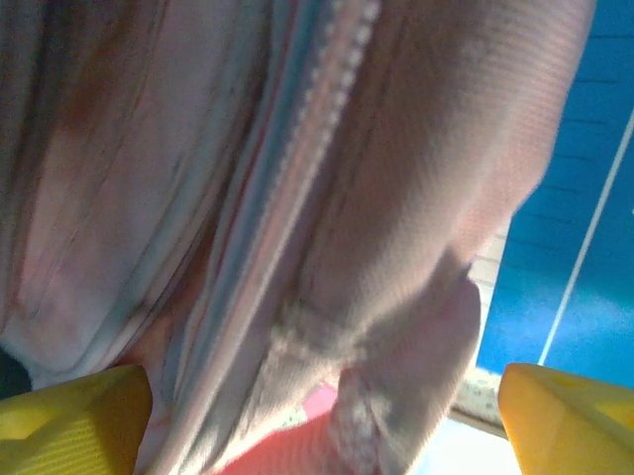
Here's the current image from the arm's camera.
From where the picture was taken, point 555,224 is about 9.5 cm away.
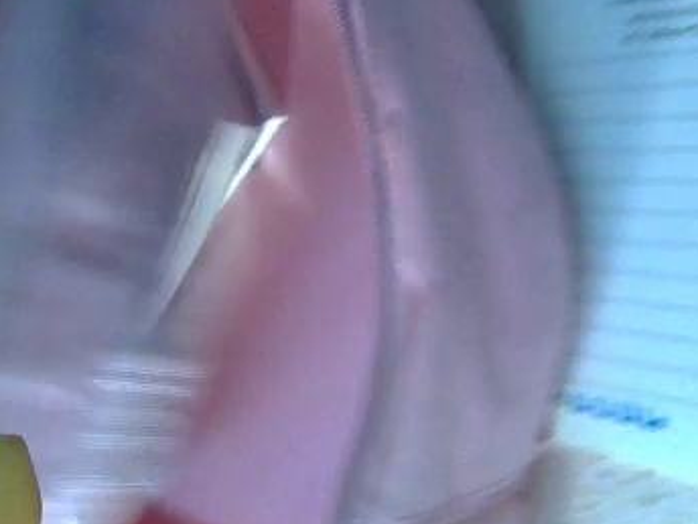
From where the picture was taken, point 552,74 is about 21.7 cm away.
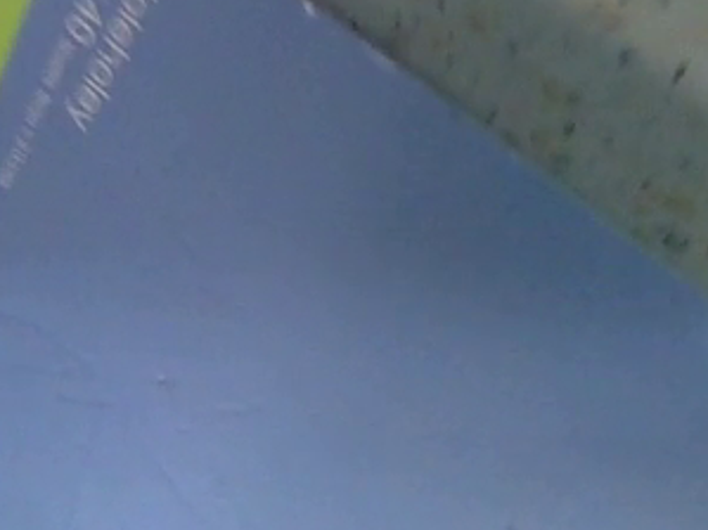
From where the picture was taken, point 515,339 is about 12.3 cm away.
